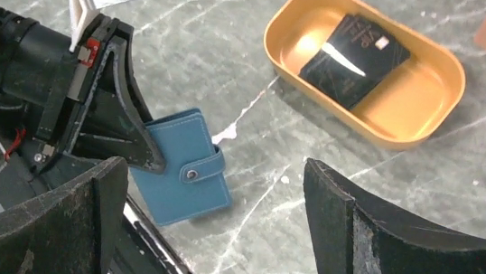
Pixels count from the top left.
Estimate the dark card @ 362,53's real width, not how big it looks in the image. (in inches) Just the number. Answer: 3.4
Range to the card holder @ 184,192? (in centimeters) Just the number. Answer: 36.0
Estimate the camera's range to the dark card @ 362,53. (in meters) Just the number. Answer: 0.384
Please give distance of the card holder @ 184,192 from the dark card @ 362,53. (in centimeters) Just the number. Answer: 21.8
